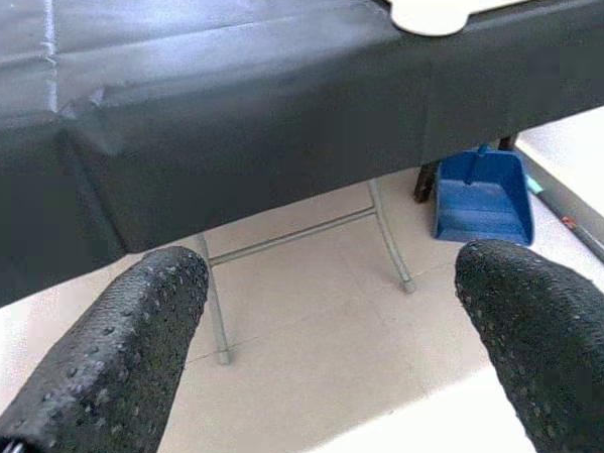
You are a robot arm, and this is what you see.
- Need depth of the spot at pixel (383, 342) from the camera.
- 88.8 cm
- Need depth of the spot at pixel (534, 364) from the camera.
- 7.1 cm
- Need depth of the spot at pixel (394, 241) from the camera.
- 100.9 cm
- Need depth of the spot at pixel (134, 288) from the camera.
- 7.4 cm
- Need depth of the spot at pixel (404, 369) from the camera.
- 84.9 cm
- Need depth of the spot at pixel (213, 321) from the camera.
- 89.2 cm
